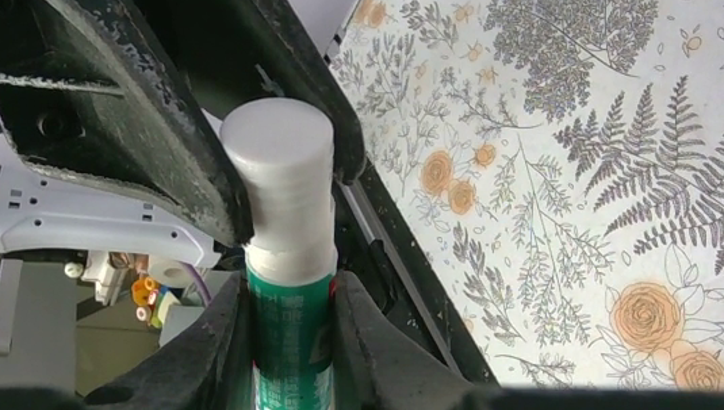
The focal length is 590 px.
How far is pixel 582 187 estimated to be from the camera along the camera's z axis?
15.82 inches

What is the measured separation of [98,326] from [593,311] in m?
2.847

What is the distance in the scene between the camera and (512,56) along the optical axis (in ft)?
1.551

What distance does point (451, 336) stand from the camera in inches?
18.77

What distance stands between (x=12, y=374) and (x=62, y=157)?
2.591m

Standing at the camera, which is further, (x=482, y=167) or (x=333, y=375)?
(x=482, y=167)

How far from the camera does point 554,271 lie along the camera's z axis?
409 millimetres

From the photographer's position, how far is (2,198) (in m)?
0.427

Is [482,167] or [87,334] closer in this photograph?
[482,167]

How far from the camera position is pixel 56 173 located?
0.424ft

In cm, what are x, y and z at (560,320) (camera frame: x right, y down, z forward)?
(12.8, 7.5, 39.8)

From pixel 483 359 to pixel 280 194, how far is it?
1.252 feet

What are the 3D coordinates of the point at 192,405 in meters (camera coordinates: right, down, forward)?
(-0.020, 0.024, 0.068)

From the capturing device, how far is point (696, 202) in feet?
1.121

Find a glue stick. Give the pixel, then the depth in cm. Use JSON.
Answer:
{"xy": [286, 284], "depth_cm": 11.4}

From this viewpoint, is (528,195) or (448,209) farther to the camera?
(448,209)

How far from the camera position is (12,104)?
130mm

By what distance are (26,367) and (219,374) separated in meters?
2.652
